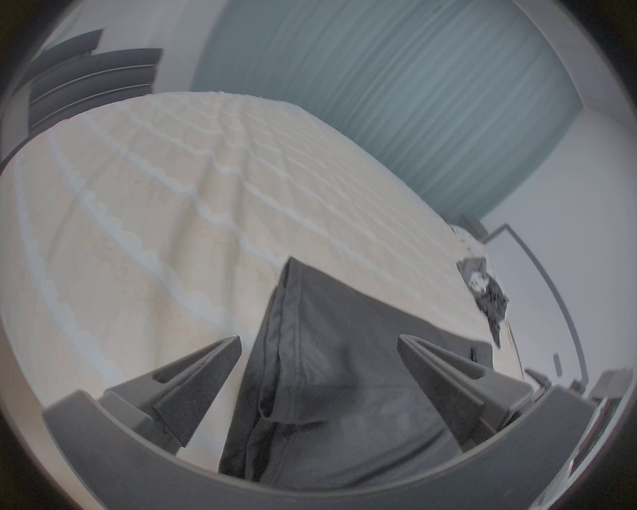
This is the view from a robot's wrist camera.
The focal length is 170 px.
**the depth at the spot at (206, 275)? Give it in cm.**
11.8 cm

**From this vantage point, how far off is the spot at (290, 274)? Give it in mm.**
163 mm

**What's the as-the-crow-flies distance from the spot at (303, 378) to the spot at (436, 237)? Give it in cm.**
77.1 cm

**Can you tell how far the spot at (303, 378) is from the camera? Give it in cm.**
11.0 cm

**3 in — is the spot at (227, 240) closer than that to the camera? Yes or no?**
no

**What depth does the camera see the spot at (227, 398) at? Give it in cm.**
7.9 cm

